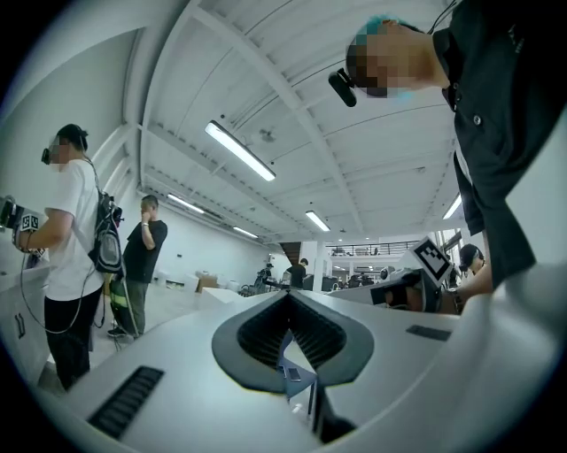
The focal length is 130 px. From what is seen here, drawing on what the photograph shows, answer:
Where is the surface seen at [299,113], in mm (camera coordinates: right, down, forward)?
(137, -1144, 1131)

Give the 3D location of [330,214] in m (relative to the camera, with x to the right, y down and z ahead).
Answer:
(1.226, -0.287, 3.509)

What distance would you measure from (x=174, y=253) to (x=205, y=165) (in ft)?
11.061

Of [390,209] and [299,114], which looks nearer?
[299,114]

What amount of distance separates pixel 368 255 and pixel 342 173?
150.05 inches

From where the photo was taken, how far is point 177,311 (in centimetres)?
195.0

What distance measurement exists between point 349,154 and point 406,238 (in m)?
4.549

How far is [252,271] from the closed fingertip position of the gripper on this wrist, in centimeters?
522.3

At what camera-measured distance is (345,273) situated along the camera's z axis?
5.045 m

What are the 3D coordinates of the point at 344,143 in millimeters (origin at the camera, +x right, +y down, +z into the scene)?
(792, -1105, 1563)

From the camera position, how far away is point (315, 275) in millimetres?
4428

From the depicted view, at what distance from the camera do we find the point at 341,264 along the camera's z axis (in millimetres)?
4817

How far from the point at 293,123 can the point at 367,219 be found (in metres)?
3.165

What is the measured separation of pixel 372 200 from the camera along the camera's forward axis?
2.595m

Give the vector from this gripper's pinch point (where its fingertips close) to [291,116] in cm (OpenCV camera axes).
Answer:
(4.9, -121.1, 107.8)

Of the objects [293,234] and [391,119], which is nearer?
[391,119]

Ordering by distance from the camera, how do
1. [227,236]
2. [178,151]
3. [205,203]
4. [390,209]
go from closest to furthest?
[178,151]
[390,209]
[205,203]
[227,236]

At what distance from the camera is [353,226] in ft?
12.863

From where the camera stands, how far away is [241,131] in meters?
1.614

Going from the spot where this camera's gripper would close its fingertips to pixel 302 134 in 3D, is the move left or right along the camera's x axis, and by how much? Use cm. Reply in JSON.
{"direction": "right", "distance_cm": 21.6}

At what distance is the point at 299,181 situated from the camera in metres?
2.505

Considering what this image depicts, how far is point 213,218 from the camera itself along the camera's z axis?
14.108 feet

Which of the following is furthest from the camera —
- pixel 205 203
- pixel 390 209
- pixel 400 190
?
pixel 205 203

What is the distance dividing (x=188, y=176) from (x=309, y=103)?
3112 millimetres

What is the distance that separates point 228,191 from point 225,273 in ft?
10.103

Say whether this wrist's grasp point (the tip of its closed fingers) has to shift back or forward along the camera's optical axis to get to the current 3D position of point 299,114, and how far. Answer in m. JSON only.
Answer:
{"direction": "forward", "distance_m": 1.032}
